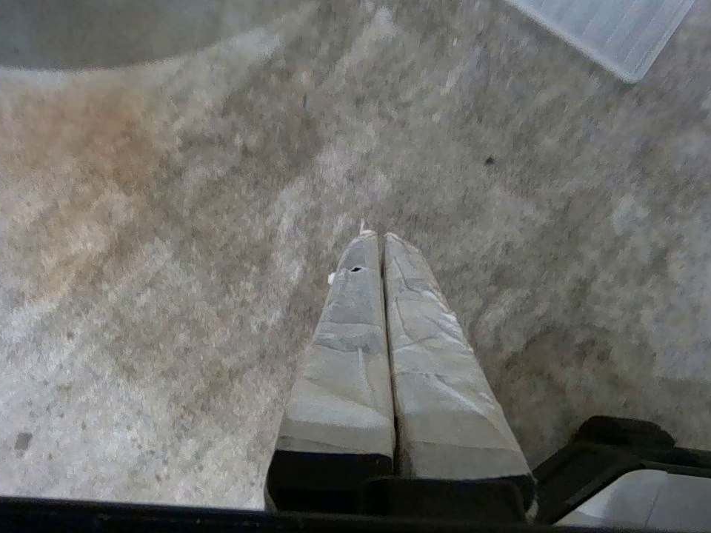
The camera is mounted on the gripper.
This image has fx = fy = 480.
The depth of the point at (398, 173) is 620 millimetres.
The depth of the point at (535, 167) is 633 millimetres.
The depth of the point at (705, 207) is 643 millimetres.
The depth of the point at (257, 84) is 620 millimetres.
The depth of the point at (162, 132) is 605 millimetres.
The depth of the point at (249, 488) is 569 millimetres.
